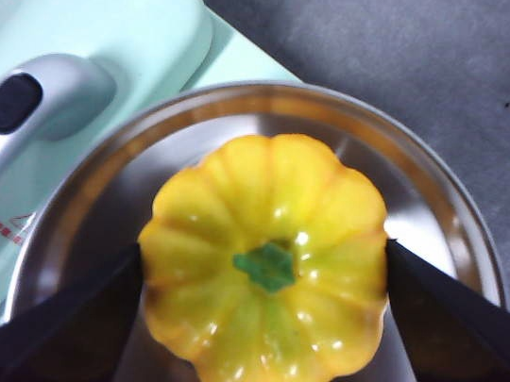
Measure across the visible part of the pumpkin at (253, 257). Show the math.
Real size ≈ 6.1 cm
Opposite edges: (143, 257), (384, 257)
Size in the image = 384 - 143 = 241 px
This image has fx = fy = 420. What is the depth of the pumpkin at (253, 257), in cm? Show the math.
Depth = focal length * real size / size in the image = 420 * 6.1 / 241 = 10.6 cm
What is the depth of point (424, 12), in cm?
29.0
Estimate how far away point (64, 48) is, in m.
0.191
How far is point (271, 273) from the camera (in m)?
0.101
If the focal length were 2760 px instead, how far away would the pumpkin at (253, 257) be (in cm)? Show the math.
Depth = focal length * real size / size in the image = 2760 * 6.1 / 241 = 69.9 cm
